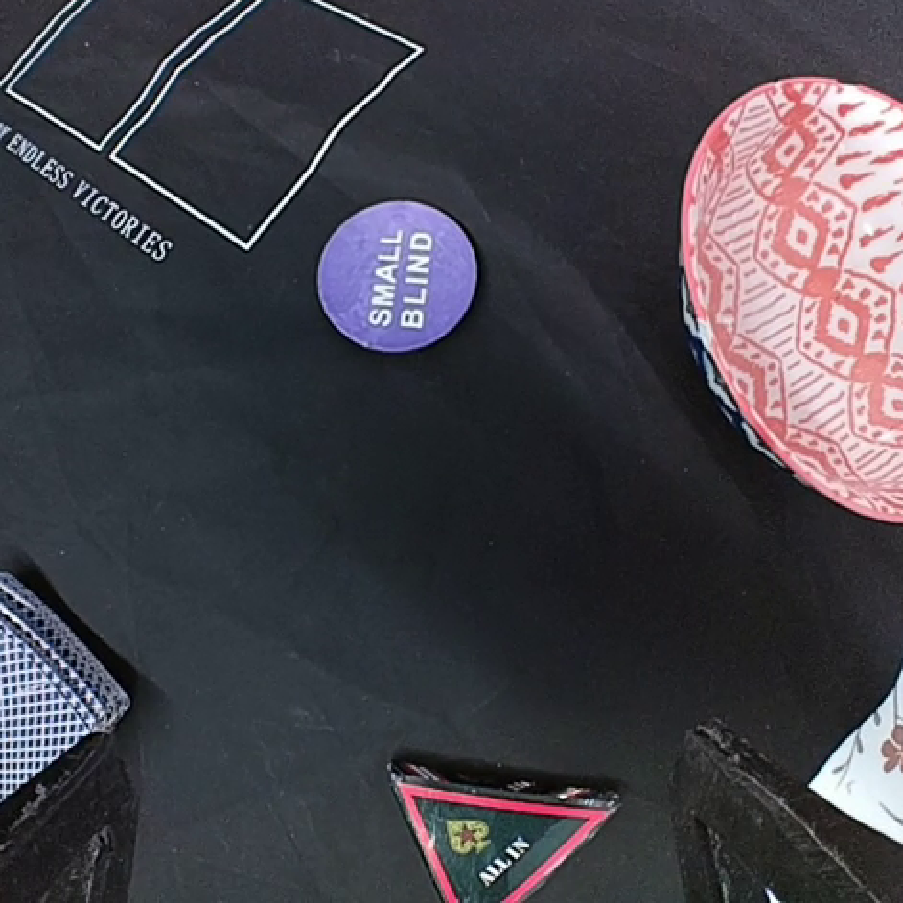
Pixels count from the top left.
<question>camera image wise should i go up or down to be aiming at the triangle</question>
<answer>down</answer>
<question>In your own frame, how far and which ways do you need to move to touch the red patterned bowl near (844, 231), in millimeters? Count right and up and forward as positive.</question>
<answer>139, 76, 112</answer>
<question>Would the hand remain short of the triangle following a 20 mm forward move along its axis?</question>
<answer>yes</answer>
